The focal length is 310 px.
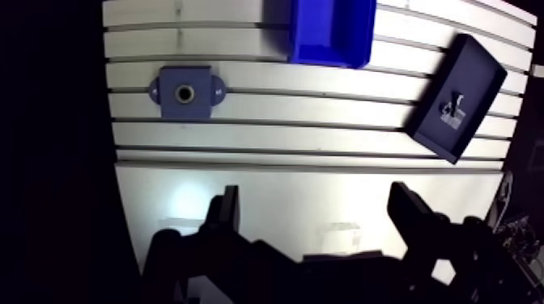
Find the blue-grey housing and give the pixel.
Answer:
[185,92]

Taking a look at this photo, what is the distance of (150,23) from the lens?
0.41 metres

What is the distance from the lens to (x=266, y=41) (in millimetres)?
430

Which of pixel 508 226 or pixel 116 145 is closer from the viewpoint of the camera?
pixel 116 145

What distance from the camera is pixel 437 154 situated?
1.601 feet

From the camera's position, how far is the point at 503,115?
0.50 meters

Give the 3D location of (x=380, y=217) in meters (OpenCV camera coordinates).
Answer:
(0.237, 0.124, 0.571)

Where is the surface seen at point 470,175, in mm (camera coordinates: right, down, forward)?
(435, 43, 534)

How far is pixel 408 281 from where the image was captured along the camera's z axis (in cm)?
7.9

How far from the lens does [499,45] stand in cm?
42.7

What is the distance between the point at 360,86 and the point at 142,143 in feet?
1.20

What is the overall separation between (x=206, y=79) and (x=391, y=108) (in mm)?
300

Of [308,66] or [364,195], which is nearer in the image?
[308,66]

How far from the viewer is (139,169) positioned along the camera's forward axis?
49.9 centimetres

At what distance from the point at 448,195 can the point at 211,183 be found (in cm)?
47.1

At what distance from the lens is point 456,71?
44.6 cm

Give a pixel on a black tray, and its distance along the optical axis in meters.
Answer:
[471, 68], 0.443 meters

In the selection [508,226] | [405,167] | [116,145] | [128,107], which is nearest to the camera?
[128,107]

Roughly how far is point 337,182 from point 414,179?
5.95 inches
